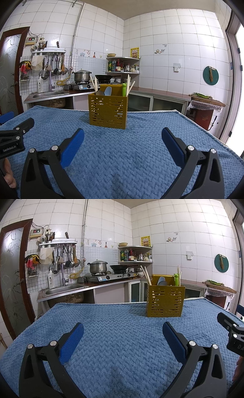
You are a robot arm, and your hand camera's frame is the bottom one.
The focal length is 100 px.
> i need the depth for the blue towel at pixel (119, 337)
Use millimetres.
Somewhere near 268 mm.
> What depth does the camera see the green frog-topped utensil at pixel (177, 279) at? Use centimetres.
Roughly 36.6 cm from the viewpoint.
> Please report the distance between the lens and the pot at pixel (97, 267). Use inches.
That's 47.3 in.
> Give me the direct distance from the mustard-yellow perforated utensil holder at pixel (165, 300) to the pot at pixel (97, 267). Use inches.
Looks like 42.1 in.
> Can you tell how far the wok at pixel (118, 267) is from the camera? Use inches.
It's about 58.8 in away.
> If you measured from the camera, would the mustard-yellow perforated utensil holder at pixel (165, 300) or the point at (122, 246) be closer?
The closer one is the mustard-yellow perforated utensil holder at pixel (165, 300).
